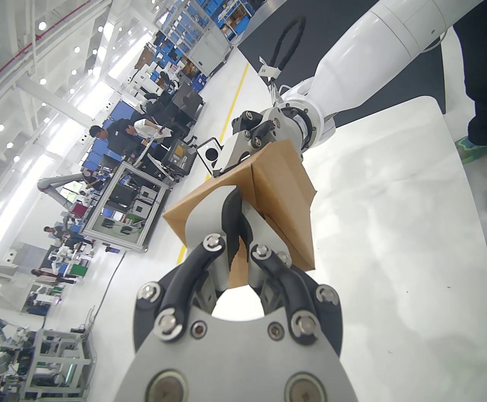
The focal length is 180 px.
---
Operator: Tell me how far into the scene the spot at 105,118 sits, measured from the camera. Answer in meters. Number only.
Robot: 6.04
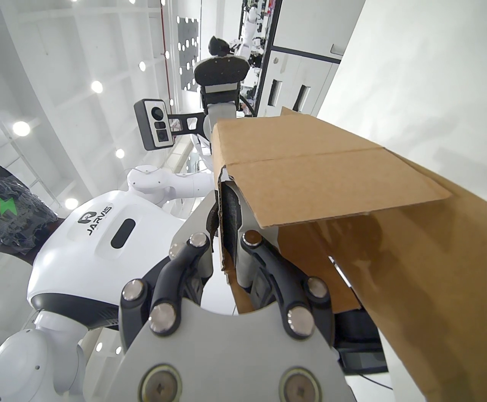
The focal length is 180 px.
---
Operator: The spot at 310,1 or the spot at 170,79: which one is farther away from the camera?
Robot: spot at 170,79
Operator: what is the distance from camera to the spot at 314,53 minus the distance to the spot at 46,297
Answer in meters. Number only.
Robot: 0.40
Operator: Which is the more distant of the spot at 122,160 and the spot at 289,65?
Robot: spot at 122,160
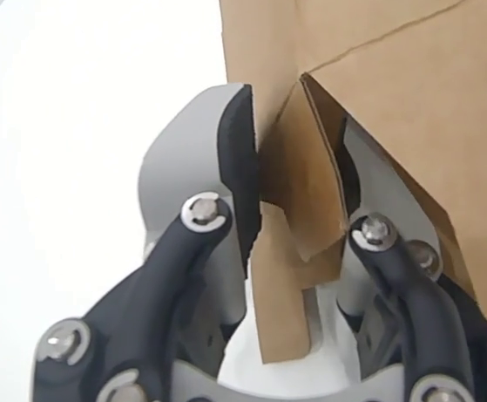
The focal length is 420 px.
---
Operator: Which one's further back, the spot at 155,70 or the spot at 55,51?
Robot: spot at 55,51
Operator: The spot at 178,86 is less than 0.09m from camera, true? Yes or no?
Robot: No
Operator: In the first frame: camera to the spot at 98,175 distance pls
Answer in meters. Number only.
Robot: 2.91
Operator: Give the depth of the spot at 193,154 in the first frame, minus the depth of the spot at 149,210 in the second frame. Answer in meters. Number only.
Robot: 2.75
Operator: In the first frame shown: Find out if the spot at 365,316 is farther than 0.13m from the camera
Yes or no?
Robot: Yes
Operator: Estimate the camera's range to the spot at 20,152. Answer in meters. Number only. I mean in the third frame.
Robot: 0.28
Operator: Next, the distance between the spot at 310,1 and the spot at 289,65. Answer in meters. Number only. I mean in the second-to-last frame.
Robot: 0.22
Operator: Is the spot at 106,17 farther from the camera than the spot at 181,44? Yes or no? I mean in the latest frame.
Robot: Yes
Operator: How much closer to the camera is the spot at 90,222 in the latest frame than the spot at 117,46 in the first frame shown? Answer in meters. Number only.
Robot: 5.79
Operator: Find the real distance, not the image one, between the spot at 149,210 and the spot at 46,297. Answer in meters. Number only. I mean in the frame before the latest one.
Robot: 0.23
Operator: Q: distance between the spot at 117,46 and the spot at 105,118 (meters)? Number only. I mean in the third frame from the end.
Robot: 2.73
